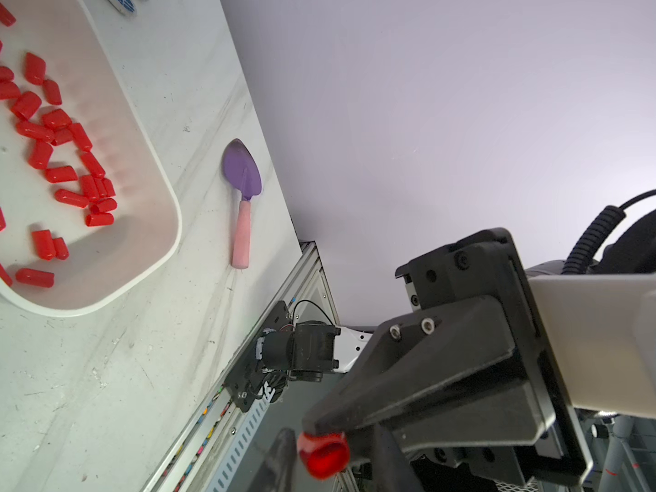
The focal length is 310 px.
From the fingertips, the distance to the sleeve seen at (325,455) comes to 0.2 in.
